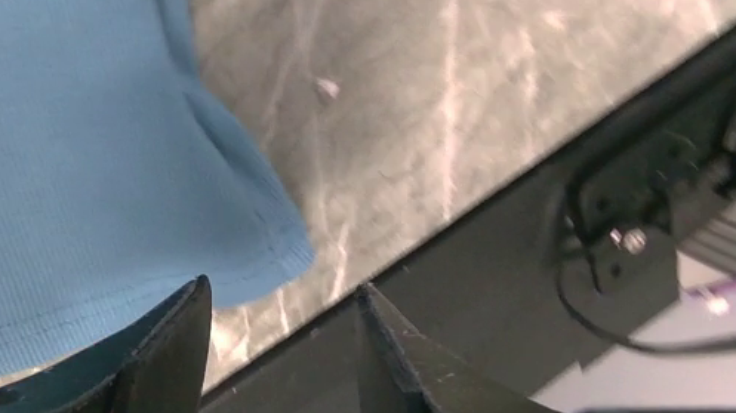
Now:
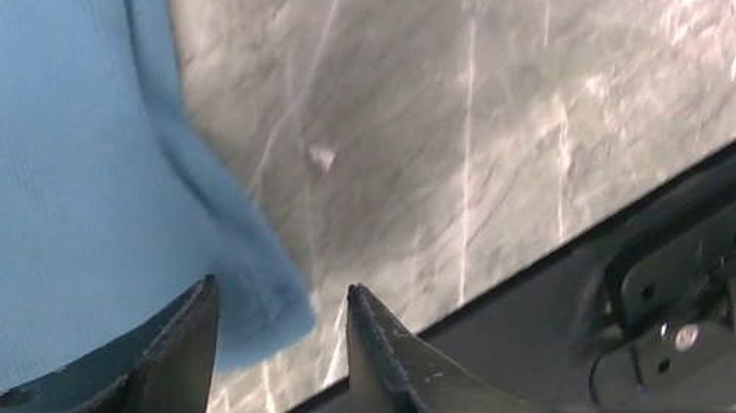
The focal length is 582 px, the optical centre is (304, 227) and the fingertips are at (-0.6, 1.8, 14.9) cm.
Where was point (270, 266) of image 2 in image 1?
[278, 209]
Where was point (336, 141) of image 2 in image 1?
[340, 73]
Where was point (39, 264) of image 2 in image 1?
[73, 207]
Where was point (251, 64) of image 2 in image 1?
[266, 2]
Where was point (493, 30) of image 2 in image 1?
out of view
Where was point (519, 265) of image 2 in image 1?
[494, 184]
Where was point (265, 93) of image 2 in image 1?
[279, 29]
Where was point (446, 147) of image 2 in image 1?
[433, 77]
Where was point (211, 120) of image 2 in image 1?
[231, 55]
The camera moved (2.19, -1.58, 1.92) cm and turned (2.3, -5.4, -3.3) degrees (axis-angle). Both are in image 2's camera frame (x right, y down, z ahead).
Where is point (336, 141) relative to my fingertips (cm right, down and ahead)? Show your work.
In image 1: (340, 73)
Lens distortion: small
Without the rotation = (340, 73) rotated by (-2.3, 5.4, 3.3) degrees = (403, 100)
Shift in x = 403 - 336 = 67 px
Pixels from centre = 403 - 304 = 99 px
Depth = (focal length × move right - pixels from centre × move ahead) / shift = (582 × 2.19 - 99 × 1.92) / 67 = (1274.58 - 190.08) / 67 = 1084.5 / 67 = 16.2 cm
Right of the camera = (x - centre x) × depth / focal length = (336 - 304) × 16.2 / 582 = 0.9 cm
Down from the camera = (y - centre y) × depth / focal length = (141 - 227) × 16.2 / 582 = -2.4 cm
From the fingertips = (right, down, depth) - fingertips = (0.9, -2.4, 16.2) - (-0.6, 1.8, 14.9) = (1.5, -4.2, 1.3) cm
Between the fingers? no
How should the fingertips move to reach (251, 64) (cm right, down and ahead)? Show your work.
In image 1: (266, 2)
Lens distortion: small
Without the rotation = (266, 2) rotated by (-2.3, 5.4, 3.3) degrees = (333, 28)
Shift in x = 333 - 251 = 82 px
Pixels from centre = 333 - 304 = 29 px
Depth = (focal length × move right - pixels from centre × move ahead) / shift = (582 × 2.19 - 29 × 1.92) / 82 = (1274.58 - 55.68) / 82 = 1218.9 / 82 = 14.9 cm
Right of the camera = (x - centre x) × depth / focal length = (251 - 304) × 14.9 / 582 = -1.4 cm
Down from the camera = (y - centre y) × depth / focal length = (64 - 227) × 14.9 / 582 = -4.2 cm
From the fingertips = (right, down, depth) - fingertips = (-1.4, -4.2, 14.9) - (-0.6, 1.8, 14.9) = (-0.8, -6.0, 0.0) cm
Between the fingers? no
